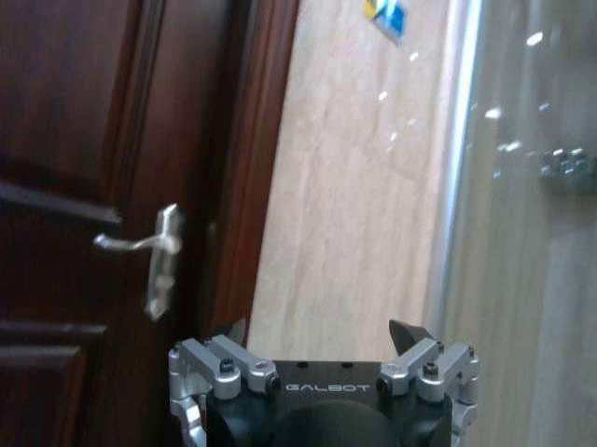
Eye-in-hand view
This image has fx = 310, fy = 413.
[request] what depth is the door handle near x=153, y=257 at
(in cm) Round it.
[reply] 48 centimeters.
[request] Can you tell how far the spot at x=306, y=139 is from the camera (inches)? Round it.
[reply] 22 inches.
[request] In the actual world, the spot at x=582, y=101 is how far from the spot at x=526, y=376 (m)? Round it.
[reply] 0.44 meters.
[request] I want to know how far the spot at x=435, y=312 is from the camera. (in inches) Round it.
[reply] 30 inches.
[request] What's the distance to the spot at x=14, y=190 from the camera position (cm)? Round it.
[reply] 40 centimeters.
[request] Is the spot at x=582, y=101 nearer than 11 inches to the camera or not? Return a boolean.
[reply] False
